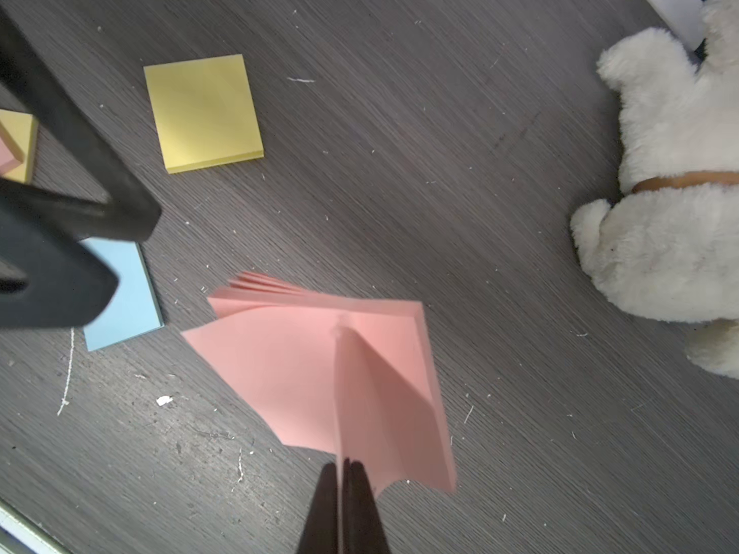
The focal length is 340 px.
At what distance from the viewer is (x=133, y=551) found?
0.783 feet

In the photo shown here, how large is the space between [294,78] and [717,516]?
0.568m

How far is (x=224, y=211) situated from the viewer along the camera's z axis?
10.65 inches

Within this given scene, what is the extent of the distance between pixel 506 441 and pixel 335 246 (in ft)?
0.737

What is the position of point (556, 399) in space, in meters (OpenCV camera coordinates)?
(0.173, 0.107, 0.327)

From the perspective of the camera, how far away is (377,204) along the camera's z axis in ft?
0.985

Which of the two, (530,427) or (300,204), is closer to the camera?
(300,204)

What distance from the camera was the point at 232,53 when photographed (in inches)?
11.06

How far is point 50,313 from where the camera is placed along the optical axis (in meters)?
0.072

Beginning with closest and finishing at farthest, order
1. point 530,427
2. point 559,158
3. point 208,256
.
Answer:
point 208,256, point 530,427, point 559,158

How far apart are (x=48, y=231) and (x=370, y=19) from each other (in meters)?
0.327

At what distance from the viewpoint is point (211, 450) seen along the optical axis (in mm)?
256

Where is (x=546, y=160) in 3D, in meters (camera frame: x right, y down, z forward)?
(0.169, -0.105, 0.343)

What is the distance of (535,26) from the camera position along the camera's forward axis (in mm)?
351

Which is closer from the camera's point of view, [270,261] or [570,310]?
[270,261]

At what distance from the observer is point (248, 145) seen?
268 millimetres

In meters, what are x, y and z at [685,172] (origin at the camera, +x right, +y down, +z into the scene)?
(0.246, -0.076, 0.286)

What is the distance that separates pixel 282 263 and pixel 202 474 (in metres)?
0.165

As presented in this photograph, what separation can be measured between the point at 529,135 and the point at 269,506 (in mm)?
384

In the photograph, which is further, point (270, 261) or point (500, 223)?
point (500, 223)

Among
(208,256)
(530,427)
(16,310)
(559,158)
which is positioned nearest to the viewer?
(16,310)

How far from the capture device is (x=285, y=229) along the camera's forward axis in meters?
0.281

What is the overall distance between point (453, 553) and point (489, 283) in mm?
221
